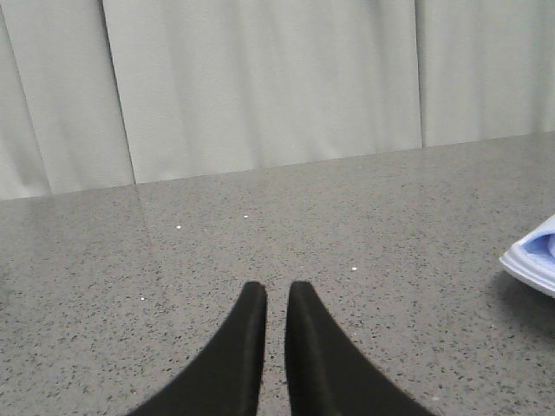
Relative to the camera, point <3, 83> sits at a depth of 22.1 inches.
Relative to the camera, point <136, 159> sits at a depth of 23.9 inches.
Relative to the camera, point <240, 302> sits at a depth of 3.8 inches.
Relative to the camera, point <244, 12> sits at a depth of 23.2 inches.
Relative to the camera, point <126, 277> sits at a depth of 14.4 inches.
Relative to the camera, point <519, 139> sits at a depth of 25.1 inches.
